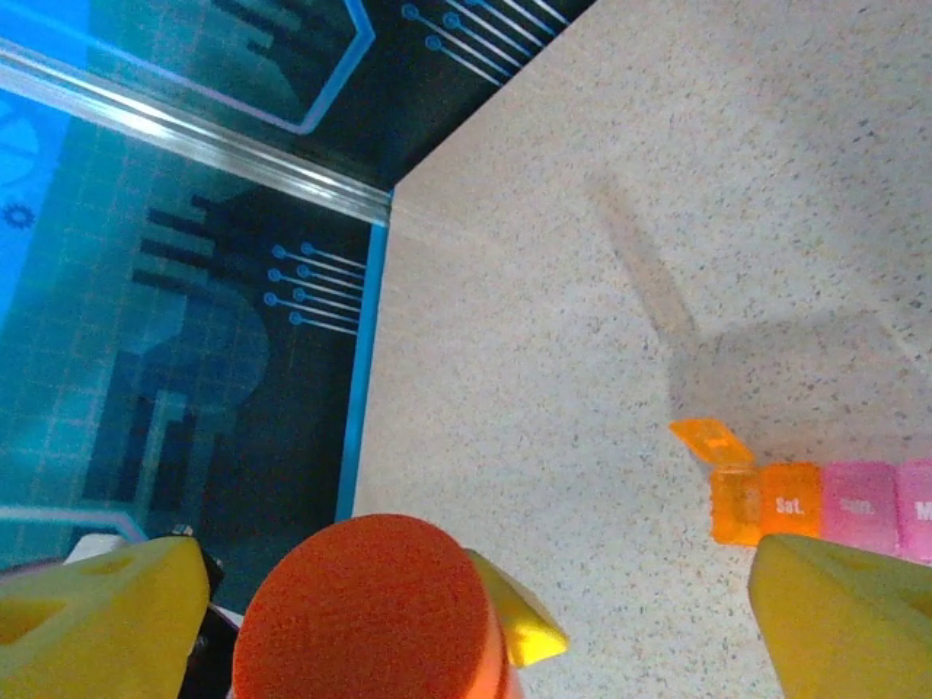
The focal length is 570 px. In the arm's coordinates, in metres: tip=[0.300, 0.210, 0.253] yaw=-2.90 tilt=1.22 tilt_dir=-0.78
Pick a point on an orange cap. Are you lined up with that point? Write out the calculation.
Orange cap: at (366, 612)
Spot straight below the gripper: right of the picture
Error right in the picture ≈ -0.028 m
Error up in the picture ≈ -0.005 m
Picture right, in the arm's axes = (cos(yaw), sin(yaw)) = (cos(-2.90), sin(-2.90)) = (-0.971, -0.239)
Picture up, in the arm's axes = (-sin(yaw), cos(yaw)) = (0.239, -0.971)
Move = error right * picture right + error up * picture up = -0.028 * (-0.971, -0.239) + (-0.005) * (0.239, -0.971) = (0.026, 0.012) m
Target = tip + move = (0.300, 0.210) + (0.026, 0.012) = (0.326, 0.222) m
Length of the move = sqrt(0.026^2 + 0.012^2) = 0.029 m
Lined up (within 0.02 m)? 0.029 >= 0.02, so no
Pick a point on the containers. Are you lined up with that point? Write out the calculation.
Containers: at (816, 503)
Spot straight below the gripper: right of the picture
Error right in the picture ≈ -0.043 m
Error up in the picture ≈ 0.043 m
Picture right, in the arm's axes = (cos(yaw), sin(yaw)) = (cos(-2.90), sin(-2.90)) = (-0.971, -0.239)
Picture up, in the arm's axes = (-sin(yaw), cos(yaw)) = (0.239, -0.971)
Move = error right * picture right + error up * picture up = -0.043 * (-0.971, -0.239) + 0.043 * (0.239, -0.971) = (0.052, -0.031) m
Target = tip + move = (0.300, 0.210) + (0.052, -0.031) = (0.352, 0.179) m
Length of the move = sqrt(0.052^2 + (-0.031)^2) = 0.061 m
Lined up (within 0.02 m)? 0.061 >= 0.02, so no
